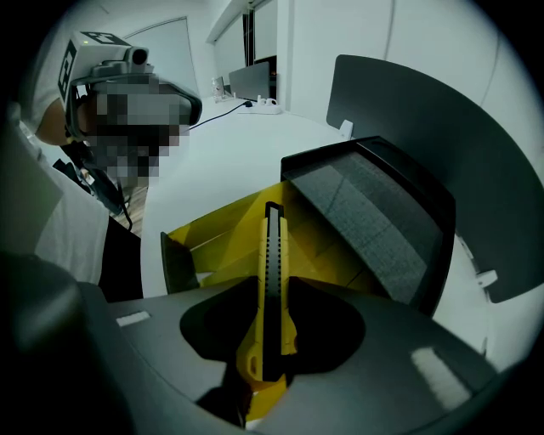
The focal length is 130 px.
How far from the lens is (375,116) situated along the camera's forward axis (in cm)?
23.8

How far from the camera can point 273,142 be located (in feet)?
1.051

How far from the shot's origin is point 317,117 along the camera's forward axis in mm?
503

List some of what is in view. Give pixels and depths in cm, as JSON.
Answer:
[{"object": "yellow utility knife", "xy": [273, 245], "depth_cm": 11.8}]

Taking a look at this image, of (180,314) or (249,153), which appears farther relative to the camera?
(249,153)

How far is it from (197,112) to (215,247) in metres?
0.149

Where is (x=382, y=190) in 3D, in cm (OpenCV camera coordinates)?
(14.0, -3.1, 13.5)

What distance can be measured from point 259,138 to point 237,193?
0.742 feet

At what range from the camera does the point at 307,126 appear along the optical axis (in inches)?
15.93

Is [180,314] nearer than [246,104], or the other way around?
[180,314]

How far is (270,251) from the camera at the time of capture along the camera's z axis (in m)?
0.116

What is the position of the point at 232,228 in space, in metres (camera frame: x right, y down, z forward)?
(-0.056, 0.019, 0.170)

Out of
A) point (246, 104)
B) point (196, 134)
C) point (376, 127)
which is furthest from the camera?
point (246, 104)

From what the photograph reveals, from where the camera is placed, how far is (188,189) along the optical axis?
0.221 metres

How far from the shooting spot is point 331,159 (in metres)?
0.169

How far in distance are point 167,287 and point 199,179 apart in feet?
0.701

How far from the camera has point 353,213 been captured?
0.117 metres

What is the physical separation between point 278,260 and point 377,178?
17.1 centimetres
